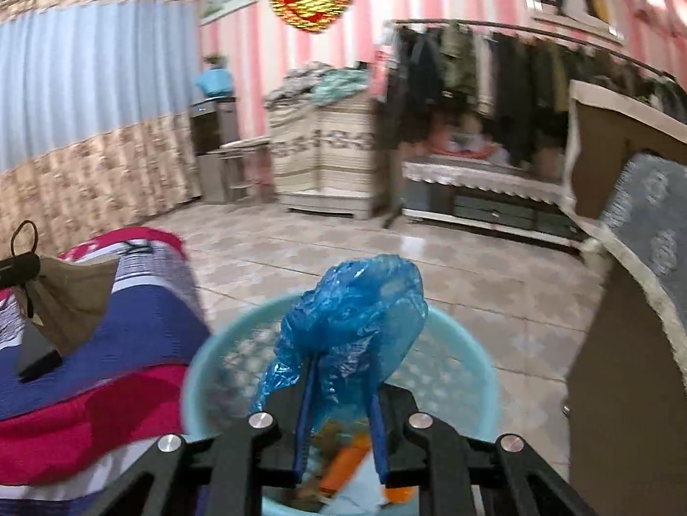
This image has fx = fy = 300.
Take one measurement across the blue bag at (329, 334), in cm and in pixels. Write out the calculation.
True span ≈ 4.5 cm
Edge pixels: (290, 309), (391, 374)
Apparent span = √((391 - 290)² + (374 - 309)²) = 120 px
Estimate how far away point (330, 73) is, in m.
1.66
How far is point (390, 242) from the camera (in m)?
1.68
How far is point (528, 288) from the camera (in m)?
1.20
